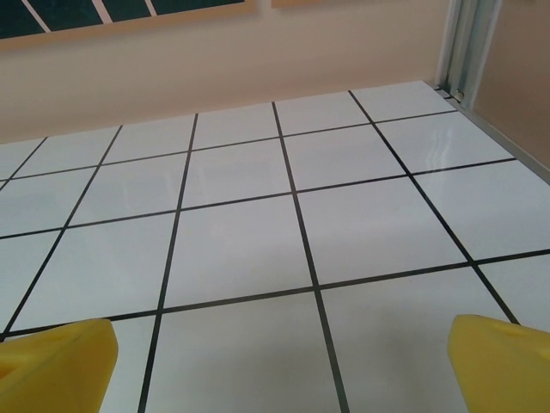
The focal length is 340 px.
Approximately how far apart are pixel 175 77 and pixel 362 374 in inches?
16.25

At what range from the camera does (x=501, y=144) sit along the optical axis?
310 millimetres

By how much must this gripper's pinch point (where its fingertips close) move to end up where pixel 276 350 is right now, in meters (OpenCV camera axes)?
(-0.001, 0.042, 0.091)

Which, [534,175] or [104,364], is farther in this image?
[534,175]

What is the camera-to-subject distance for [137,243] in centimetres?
26.4

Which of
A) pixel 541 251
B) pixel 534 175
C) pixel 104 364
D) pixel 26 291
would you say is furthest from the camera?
pixel 534 175

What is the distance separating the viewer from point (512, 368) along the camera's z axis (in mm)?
69

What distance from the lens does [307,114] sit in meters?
0.399

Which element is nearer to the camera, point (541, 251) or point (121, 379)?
point (121, 379)

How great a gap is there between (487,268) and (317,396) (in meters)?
0.131

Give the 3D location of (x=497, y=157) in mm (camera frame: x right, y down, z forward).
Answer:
(194, -46, 293)

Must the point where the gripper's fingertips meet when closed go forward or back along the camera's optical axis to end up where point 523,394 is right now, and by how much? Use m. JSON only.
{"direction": "back", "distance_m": 0.027}

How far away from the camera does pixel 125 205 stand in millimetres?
304

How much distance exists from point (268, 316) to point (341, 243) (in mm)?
74

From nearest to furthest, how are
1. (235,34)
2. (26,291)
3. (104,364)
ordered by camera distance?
(104,364), (26,291), (235,34)

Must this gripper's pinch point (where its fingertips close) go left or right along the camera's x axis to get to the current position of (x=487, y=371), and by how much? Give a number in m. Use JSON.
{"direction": "right", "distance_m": 0.047}

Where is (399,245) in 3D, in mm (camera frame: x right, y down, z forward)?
(85, 24, 231)

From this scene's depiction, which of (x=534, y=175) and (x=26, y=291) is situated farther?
(x=534, y=175)

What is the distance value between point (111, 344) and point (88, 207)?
254 millimetres

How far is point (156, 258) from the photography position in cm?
24.9

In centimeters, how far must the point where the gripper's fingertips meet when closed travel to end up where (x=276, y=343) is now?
10.2

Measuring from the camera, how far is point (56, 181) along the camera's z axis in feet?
1.151

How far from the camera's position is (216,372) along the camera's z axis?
179mm

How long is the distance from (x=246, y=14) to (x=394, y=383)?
0.411 metres

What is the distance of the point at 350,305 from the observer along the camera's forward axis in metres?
0.200

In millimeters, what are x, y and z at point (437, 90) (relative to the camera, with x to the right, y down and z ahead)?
(220, -161, 455)

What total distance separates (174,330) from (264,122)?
0.268m
